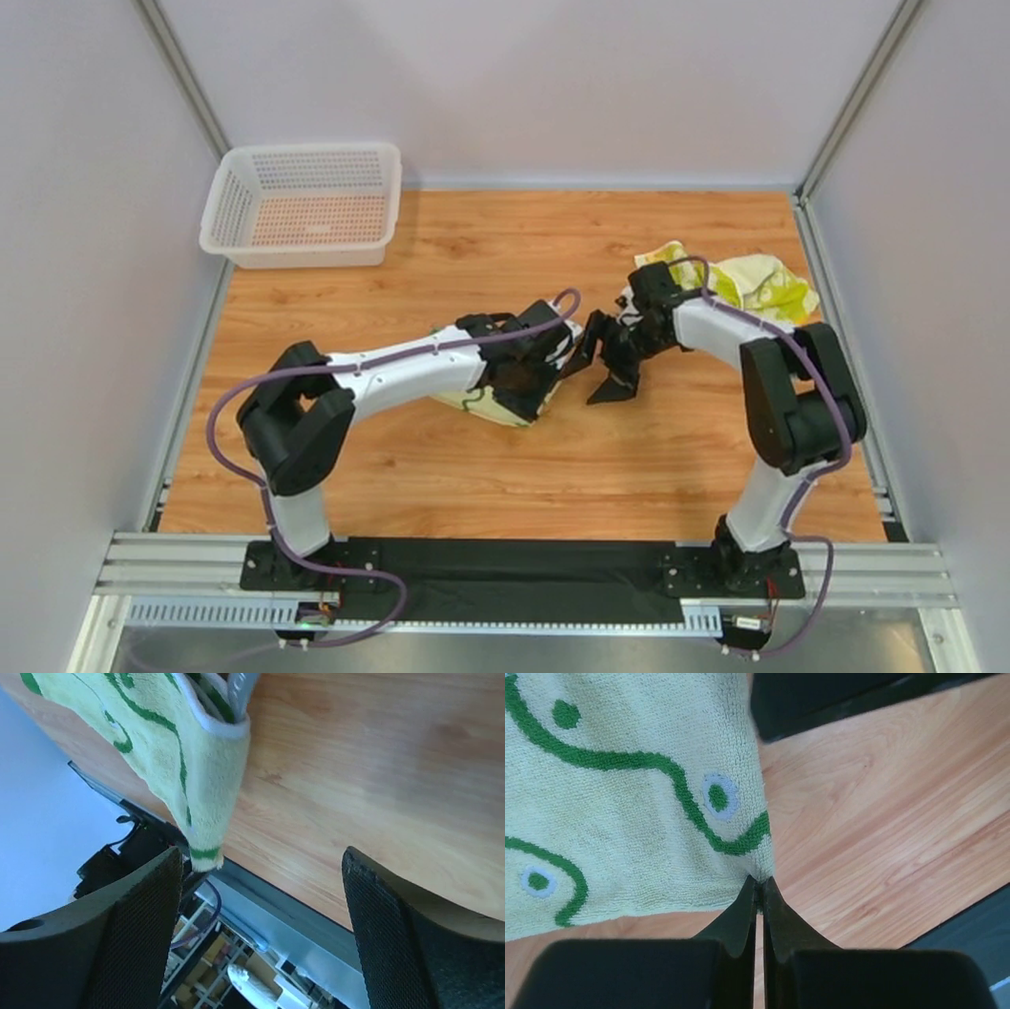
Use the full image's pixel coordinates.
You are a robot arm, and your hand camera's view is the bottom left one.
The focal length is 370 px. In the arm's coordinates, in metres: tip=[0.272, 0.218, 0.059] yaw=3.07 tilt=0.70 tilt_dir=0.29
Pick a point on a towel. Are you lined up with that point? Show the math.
Towel: pixel (145, 726)
Where the gripper would land, going straight down: (327, 775)
Error right in the picture ≈ -0.105 m
Error up in the picture ≈ -0.025 m (measured in the arm's xy plane; from this camera angle, the point appears above the landing spot)
Picture right, in the arm's axes = (cos(yaw), sin(yaw)) = (cos(3.07), sin(3.07)) = (-0.997, 0.072)
Picture up, in the arm's axes = (-sin(yaw), cos(yaw)) = (-0.072, -0.997)
Move = error right × picture right + error up × picture up = -0.105 × (-0.997, 0.072) + (-0.025) × (-0.072, -0.997) = (0.106, 0.017) m
New position = tip + move = (0.272, 0.218) + (0.106, 0.017) = (0.378, 0.235) m
Length of the move = √(0.106² + 0.017²) = 0.107 m
Lined up (within 0.02 m)? 0.107 ≥ 0.02, so no
